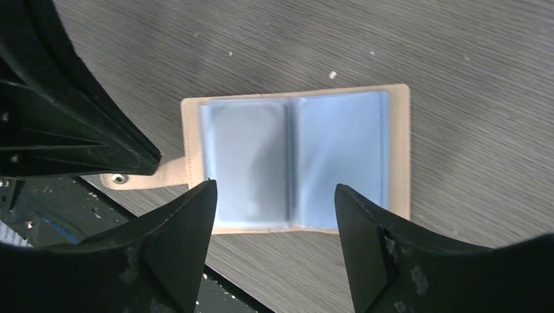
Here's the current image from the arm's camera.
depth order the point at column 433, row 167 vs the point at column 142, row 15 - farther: The point at column 142, row 15
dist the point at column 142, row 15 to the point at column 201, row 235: 8.2 inches
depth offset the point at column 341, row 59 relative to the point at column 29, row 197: -4.3 inches
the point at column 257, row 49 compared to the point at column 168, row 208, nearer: The point at column 168, row 208
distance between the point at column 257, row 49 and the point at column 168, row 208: 5.8 inches
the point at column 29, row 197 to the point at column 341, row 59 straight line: 13.8 inches
